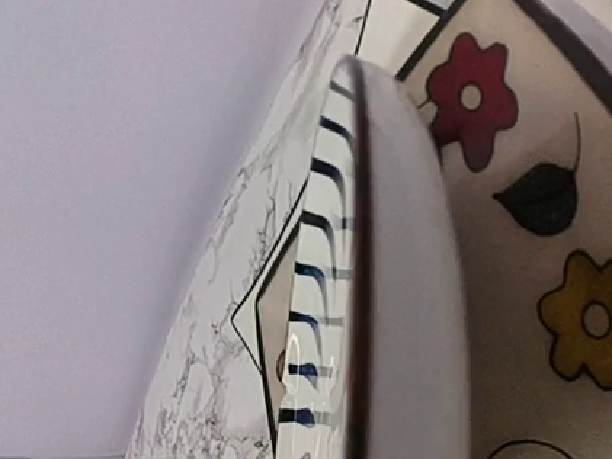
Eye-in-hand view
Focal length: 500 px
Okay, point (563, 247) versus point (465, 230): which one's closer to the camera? Point (563, 247).
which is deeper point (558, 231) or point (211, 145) Point (211, 145).
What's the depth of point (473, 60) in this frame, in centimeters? Approx. 14.4 cm.
